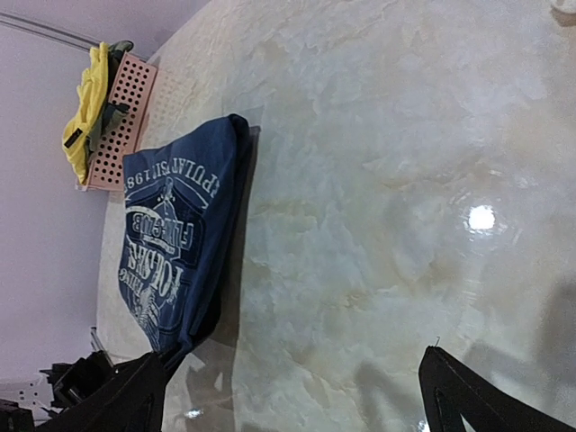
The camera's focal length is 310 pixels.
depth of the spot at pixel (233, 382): 245 mm
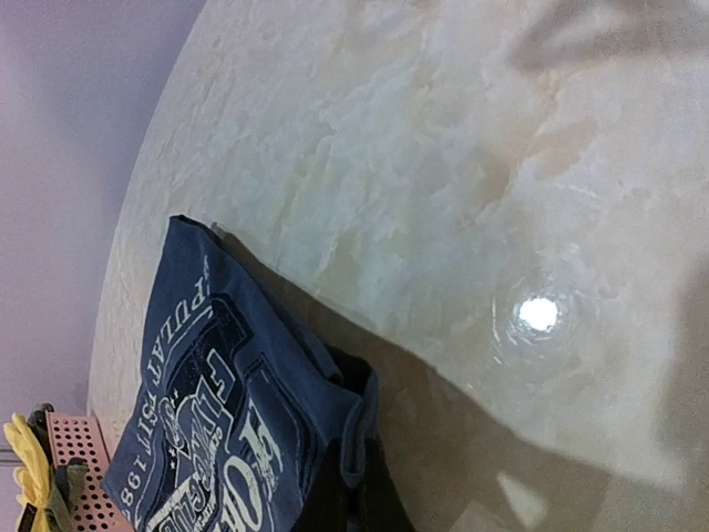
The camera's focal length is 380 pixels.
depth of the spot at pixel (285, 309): 149 mm
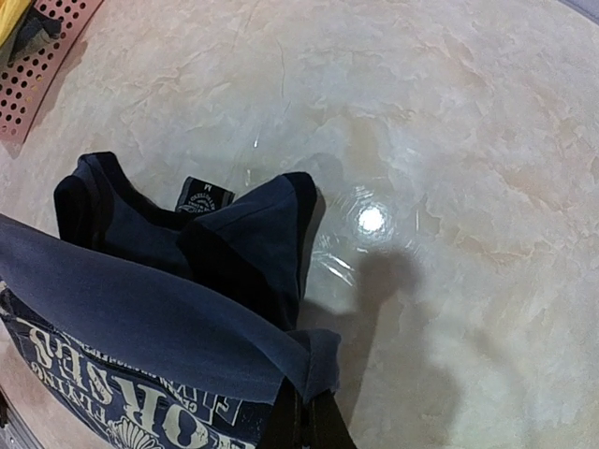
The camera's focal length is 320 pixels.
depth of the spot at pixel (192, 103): 230 mm
